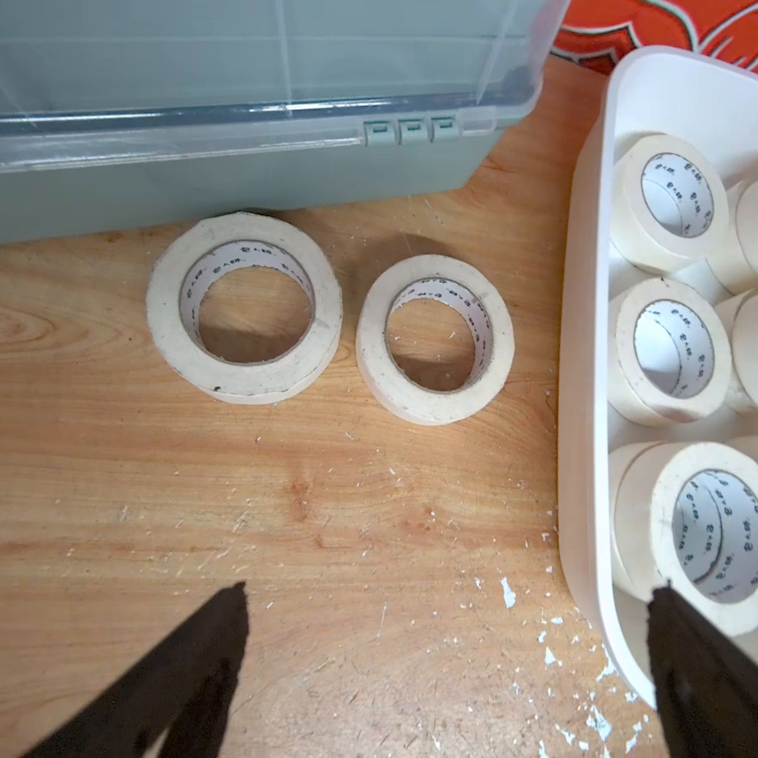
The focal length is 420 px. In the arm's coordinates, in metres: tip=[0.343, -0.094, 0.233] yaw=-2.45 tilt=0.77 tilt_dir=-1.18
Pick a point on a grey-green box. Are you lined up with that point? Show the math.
Grey-green box: at (157, 196)
Going straight down, the gripper lands at: (353, 525)
Gap right in the picture ≈ -0.130 m
Gap up in the picture ≈ 0.183 m
Picture right, in the arm's axes = (cos(yaw), sin(yaw)) = (cos(-2.45), sin(-2.45)) = (-0.770, -0.638)
Picture up, in the arm's axes = (-sin(yaw), cos(yaw)) = (0.638, -0.770)
Move = gap right * picture right + gap up * picture up = -0.130 * (-0.770, -0.638) + 0.183 * (0.638, -0.770) = (0.217, -0.058) m
New position = tip + move = (0.343, -0.094) + (0.217, -0.058) = (0.560, -0.152) m
Length of the move = sqrt(0.217^2 + (-0.058)^2) = 0.225 m
Lined up (within 0.02 m)? 0.225 >= 0.02, so no
